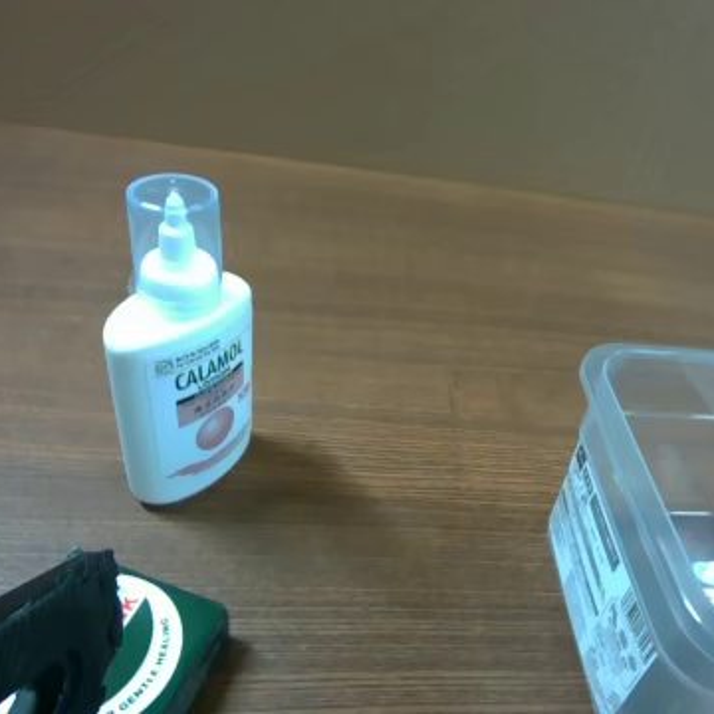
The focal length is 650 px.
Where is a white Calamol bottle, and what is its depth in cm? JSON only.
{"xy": [179, 328], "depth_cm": 22.9}
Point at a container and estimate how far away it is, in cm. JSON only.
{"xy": [713, 429], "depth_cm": 28.9}
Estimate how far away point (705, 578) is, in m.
0.294
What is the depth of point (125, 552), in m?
0.261
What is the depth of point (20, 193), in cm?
46.3
